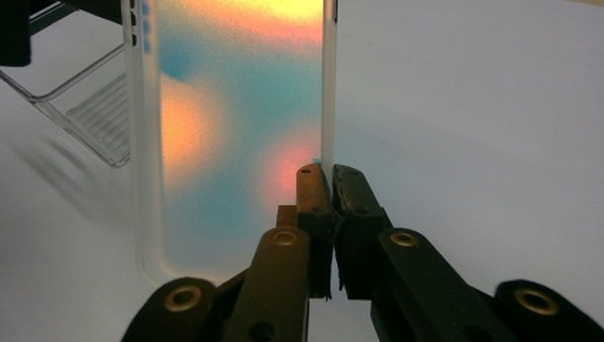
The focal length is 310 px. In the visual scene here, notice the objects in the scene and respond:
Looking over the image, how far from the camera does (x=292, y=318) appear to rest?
5.0 centimetres

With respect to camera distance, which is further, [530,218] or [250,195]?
[530,218]

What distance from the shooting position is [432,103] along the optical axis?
9.45 inches

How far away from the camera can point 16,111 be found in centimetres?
28.3

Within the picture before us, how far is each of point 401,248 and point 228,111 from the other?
6.4cm

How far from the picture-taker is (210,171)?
9.8 cm

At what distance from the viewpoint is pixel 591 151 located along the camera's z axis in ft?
0.67

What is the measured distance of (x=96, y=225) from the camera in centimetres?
21.0

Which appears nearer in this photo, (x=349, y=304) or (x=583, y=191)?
(x=349, y=304)

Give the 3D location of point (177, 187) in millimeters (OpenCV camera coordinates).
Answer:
(-40, 5, 100)

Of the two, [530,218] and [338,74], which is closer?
[530,218]

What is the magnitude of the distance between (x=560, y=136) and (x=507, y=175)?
0.05 metres

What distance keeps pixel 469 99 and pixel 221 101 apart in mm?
214

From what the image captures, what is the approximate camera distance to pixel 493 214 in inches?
7.38

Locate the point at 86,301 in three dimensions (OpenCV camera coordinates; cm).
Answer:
(-12.8, 7.8, 18.3)

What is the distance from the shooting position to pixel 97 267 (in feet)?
0.64

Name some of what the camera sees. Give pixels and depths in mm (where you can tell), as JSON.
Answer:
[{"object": "clear box", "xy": [91, 113]}, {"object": "case", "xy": [235, 121], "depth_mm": 97}]
